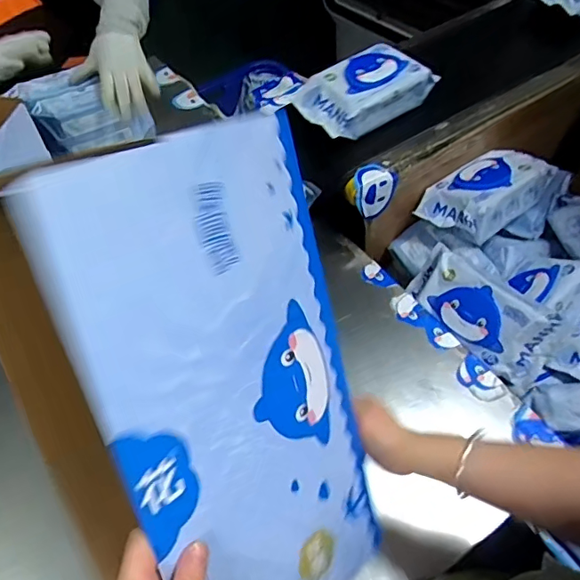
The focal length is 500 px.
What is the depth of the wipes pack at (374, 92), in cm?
84.9
